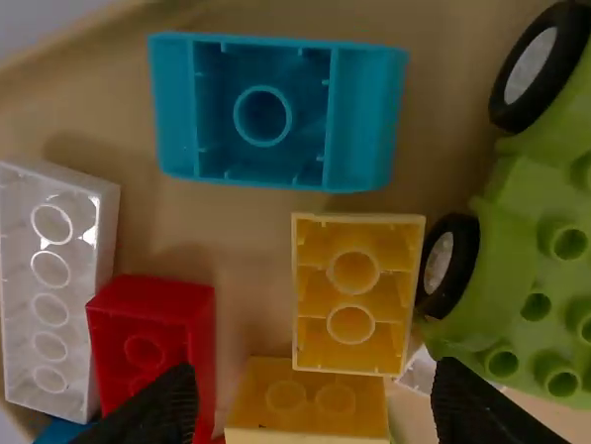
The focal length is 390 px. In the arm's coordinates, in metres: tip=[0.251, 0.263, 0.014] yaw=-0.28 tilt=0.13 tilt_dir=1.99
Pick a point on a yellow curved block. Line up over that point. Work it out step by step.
Yellow curved block: pixel (308, 421)
Where the gripper would land: (321, 342)
Gap right in the image ≈ -0.004 m
Gap up in the image ≈ -0.027 m
Image right, in the arm's axes = (cos(yaw), sin(yaw)) = (cos(-0.28), sin(-0.28)) = (0.961, -0.276)
Image up, in the arm's axes = (-sin(yaw), cos(yaw)) = (0.276, 0.961)
Move = gap right × image right + gap up × image up = -0.004 × (0.961, -0.276) + (-0.027) × (0.276, 0.961) = (-0.011, -0.025) m
Target = tip + move = (0.251, 0.263) + (-0.011, -0.025) = (0.240, 0.238) m
Distance to move = √((-0.011)² + (-0.025)²) = 0.027 m
Lined up already (within 0.02 m)? 0.027 ≥ 0.02, so no
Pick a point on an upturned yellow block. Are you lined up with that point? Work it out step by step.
Upturned yellow block: pixel (350, 295)
Where the gripper would land: (321, 342)
Gap right in the image ≈ 0.008 m
Gap up in the image ≈ 0.014 m
Image right, in the arm's axes = (cos(yaw), sin(yaw)) = (cos(-0.28), sin(-0.28)) = (0.961, -0.276)
Image up, in the arm's axes = (-sin(yaw), cos(yaw)) = (0.276, 0.961)
Move = gap right × image right + gap up × image up = 0.008 × (0.961, -0.276) + 0.014 × (0.276, 0.961) = (0.012, 0.011) m
Target = tip + move = (0.251, 0.263) + (0.012, 0.011) = (0.263, 0.274) m
Distance to move = √(0.012² + 0.011²) = 0.016 m
Lined up (within 0.02 m)? 0.016 < 0.02, so yes
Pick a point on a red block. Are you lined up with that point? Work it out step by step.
Red block: pixel (152, 342)
Where the gripper would land: (321, 342)
Gap right in the image ≈ -0.050 m
Gap up in the image ≈ -0.003 m
Image right, in the arm's axes = (cos(yaw), sin(yaw)) = (cos(-0.28), sin(-0.28)) = (0.961, -0.276)
Image up, in the arm's axes = (-sin(yaw), cos(yaw)) = (0.276, 0.961)
Move = gap right × image right + gap up × image up = -0.050 × (0.961, -0.276) + (-0.003) × (0.276, 0.961) = (-0.049, 0.011) m
Target = tip + move = (0.251, 0.263) + (-0.049, 0.011) = (0.202, 0.274) m
Distance to move = √((-0.049)² + 0.011²) = 0.050 m
Lined up (within 0.02 m)? 0.050 ≥ 0.02, so no
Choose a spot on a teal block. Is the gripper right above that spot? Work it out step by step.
Teal block: pixel (277, 111)
Where the gripper would land: (321, 342)
Gap right in the image ≈ -0.009 m
Gap up in the image ≈ 0.062 m
Image right, in the arm's axes = (cos(yaw), sin(yaw)) = (cos(-0.28), sin(-0.28)) = (0.961, -0.276)
Image up, in the arm's axes = (-sin(yaw), cos(yaw)) = (0.276, 0.961)
Move = gap right × image right + gap up × image up = -0.009 × (0.961, -0.276) + 0.062 × (0.276, 0.961) = (0.008, 0.062) m
Target = tip + move = (0.251, 0.263) + (0.008, 0.062) = (0.259, 0.325) m
Distance to move = √(0.008² + 0.062²) = 0.063 m
Lined up (within 0.02 m)? 0.063 ≥ 0.02, so no
